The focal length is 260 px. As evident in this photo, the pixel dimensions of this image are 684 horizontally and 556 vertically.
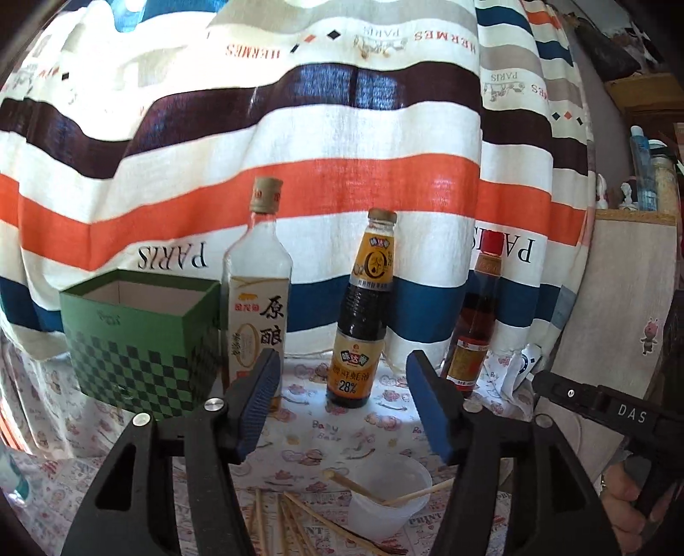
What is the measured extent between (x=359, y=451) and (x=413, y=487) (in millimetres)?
86

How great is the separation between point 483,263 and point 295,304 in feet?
0.876

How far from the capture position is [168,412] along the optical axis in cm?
20.9

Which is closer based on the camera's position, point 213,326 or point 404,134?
point 404,134

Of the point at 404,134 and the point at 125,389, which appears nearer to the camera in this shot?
the point at 125,389

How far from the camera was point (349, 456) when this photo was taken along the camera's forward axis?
287 millimetres

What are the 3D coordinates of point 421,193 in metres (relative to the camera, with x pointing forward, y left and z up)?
(0.259, -0.086, 0.099)

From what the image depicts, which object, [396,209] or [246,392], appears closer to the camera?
[246,392]

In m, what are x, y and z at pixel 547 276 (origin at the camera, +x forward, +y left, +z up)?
(0.343, -0.351, 0.015)

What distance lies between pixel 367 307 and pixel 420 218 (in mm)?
113

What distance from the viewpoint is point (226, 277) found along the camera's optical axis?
0.233 m

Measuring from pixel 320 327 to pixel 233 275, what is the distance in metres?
0.144

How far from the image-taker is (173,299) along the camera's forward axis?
0.979 ft

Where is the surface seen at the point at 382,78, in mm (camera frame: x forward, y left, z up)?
(249, -52, 258)

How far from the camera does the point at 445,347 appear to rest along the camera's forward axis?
0.298m

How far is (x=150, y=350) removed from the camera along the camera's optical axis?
0.623 ft

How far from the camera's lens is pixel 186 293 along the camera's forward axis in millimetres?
299

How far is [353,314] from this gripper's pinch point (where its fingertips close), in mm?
167

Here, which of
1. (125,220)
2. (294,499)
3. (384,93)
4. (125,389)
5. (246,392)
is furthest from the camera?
(294,499)

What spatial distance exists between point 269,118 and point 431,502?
1.869 ft

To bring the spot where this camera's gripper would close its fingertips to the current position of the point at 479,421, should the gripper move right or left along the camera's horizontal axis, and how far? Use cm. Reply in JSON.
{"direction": "right", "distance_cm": 4.5}

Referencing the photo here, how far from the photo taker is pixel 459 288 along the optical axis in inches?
10.92

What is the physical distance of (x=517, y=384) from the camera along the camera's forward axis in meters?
0.359

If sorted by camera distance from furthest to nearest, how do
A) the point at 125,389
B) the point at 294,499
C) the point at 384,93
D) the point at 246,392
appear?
the point at 294,499 > the point at 384,93 > the point at 125,389 > the point at 246,392

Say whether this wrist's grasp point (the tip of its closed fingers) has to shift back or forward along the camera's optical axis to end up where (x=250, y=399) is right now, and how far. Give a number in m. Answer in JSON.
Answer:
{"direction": "back", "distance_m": 0.049}

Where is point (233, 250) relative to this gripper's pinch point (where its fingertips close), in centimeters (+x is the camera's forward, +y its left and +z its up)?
(10.7, 10.3, 6.9)

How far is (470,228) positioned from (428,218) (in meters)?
0.053
